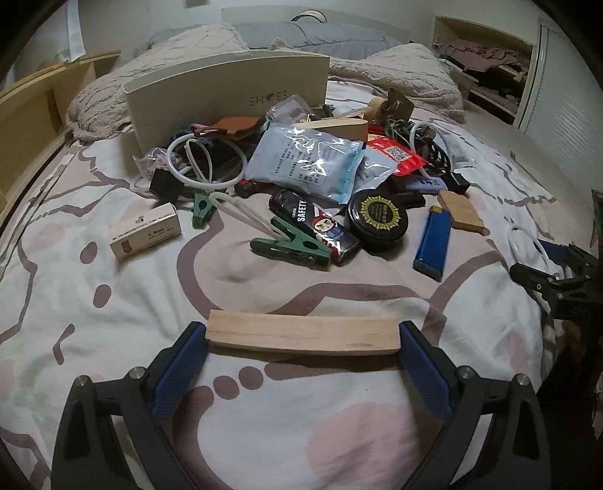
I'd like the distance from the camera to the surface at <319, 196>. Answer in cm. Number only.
18.4
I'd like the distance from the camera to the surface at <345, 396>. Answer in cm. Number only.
9.1
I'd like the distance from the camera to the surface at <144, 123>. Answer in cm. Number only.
18.2
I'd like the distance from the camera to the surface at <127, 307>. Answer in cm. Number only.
11.4
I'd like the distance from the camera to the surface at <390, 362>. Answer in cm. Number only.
10.1
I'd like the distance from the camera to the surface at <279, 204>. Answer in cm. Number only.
17.6
